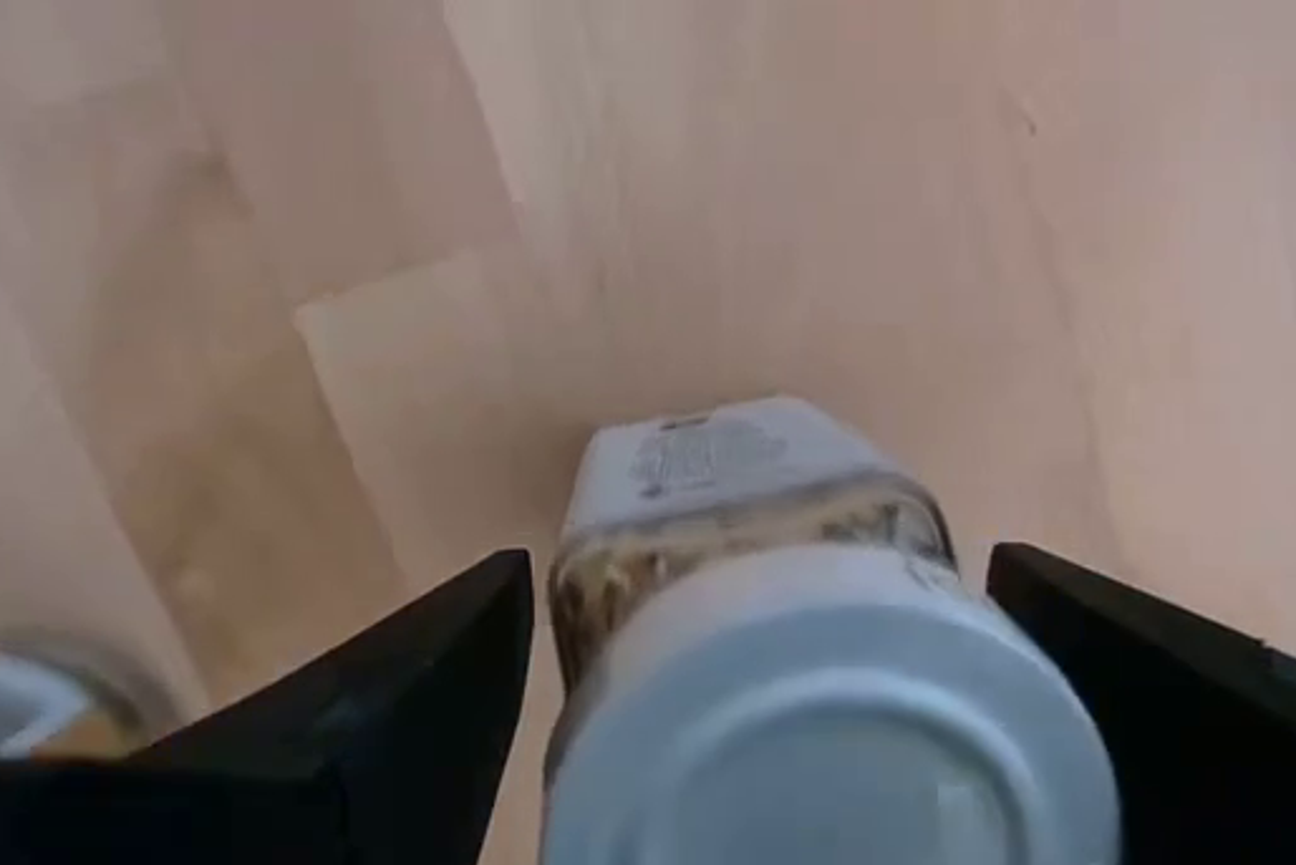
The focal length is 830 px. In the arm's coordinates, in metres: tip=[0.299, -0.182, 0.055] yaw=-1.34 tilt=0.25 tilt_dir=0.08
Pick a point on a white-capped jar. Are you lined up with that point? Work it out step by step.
White-capped jar: at (808, 707)
Spot straight below the gripper: (751, 594)
Gap right in the image ≈ -0.003 m
Gap up in the image ≈ 0.006 m (as if seen from straight overhead; perspective puts the point's pixel below the landing spot)
Image right, in the arm's axes = (cos(yaw), sin(yaw)) = (cos(-1.34), sin(-1.34)) = (0.229, -0.973)
Image up, in the arm's axes = (-sin(yaw), cos(yaw)) = (0.973, 0.229)
Move = gap right × image right + gap up × image up = -0.003 × (0.229, -0.973) + 0.006 × (0.973, 0.229) = (0.005, 0.004) m
New position = tip + move = (0.299, -0.182) + (0.005, 0.004) = (0.304, -0.178) m
Distance to move = √(0.005² + 0.004²) = 0.006 m
Lined up (within 0.02 m)? 0.006 < 0.02, so yes
